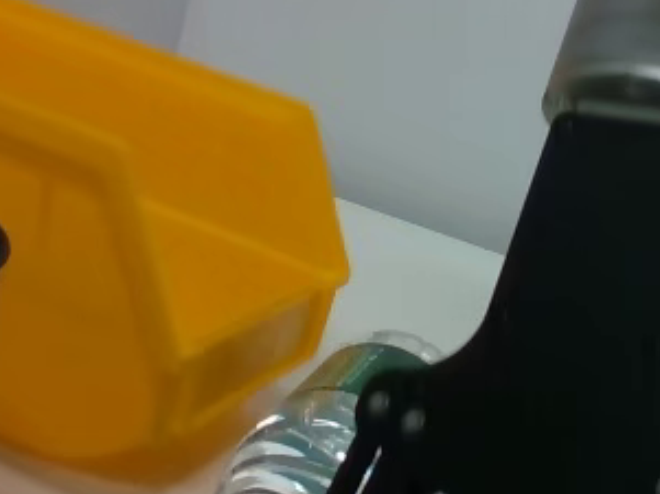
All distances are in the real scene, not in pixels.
Any idea how far the spot at pixel [544, 62] is from the spot at pixel [345, 411]? No need to be exact.
=> ~48 cm
The spot at pixel [297, 117] is how far from the spot at pixel [262, 473]? No need to be exact.
=> ~18 cm
Please estimate how far the spot at pixel [104, 99] lies from the spot at pixel [218, 301]. No need to be exact.
=> ~10 cm
Give me the depth of the spot at pixel [104, 99]. No need to be exact.
=> ~56 cm
